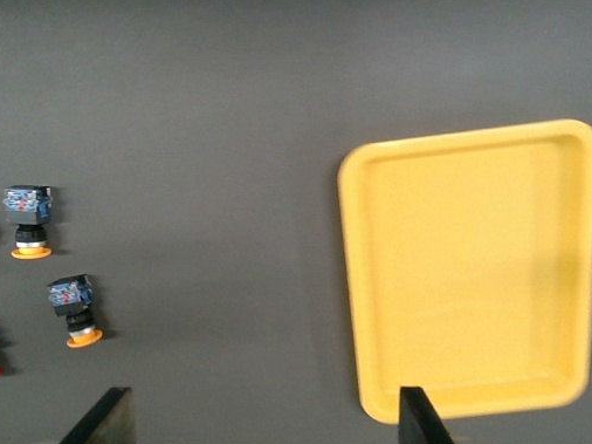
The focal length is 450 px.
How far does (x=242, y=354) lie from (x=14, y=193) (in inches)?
12.32

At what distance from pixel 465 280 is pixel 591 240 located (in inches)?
5.31

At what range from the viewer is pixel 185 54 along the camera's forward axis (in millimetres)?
470

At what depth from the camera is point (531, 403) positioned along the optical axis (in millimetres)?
537

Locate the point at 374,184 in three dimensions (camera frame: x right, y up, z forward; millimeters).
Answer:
(86, 40, 496)

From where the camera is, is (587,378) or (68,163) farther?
(587,378)

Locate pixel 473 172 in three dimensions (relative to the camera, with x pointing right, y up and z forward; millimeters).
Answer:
(191, 53, 494)

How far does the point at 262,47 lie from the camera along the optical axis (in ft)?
1.537

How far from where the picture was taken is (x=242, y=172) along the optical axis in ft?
1.635

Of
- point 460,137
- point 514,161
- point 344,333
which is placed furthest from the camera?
point 344,333

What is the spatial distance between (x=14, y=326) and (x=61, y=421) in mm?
142

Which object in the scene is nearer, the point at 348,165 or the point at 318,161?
the point at 348,165

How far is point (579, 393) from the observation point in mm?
561

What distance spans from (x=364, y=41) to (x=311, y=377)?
0.391 meters

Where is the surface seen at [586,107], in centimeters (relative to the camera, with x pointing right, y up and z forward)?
(30.4, 12.0, 48.1)

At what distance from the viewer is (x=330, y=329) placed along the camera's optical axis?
0.541 metres

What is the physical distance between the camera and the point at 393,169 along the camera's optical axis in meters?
0.492

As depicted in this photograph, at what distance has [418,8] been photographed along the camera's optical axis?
0.460m

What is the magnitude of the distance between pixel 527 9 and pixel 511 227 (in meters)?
0.223

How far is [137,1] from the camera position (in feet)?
1.506

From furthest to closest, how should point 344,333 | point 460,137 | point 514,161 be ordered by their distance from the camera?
point 344,333, point 514,161, point 460,137

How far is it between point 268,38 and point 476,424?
0.528m

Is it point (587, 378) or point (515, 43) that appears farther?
point (587, 378)
